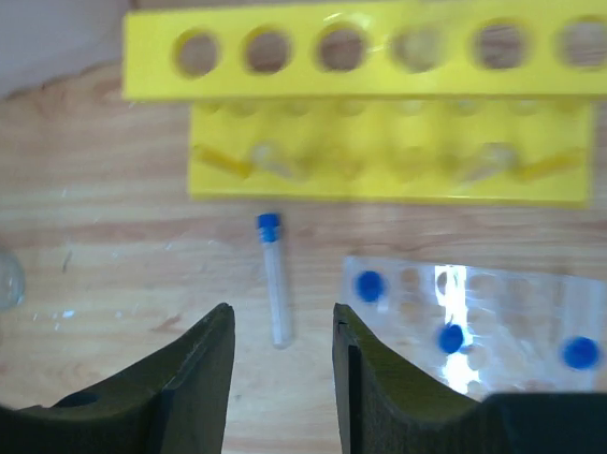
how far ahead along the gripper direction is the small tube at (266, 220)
0.117 m

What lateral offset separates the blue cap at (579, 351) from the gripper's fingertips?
Right 0.163 m

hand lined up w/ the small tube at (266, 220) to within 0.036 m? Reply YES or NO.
NO

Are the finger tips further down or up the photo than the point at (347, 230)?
Down

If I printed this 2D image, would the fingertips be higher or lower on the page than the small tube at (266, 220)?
Lower

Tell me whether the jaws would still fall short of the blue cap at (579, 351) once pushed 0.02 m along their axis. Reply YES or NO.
YES

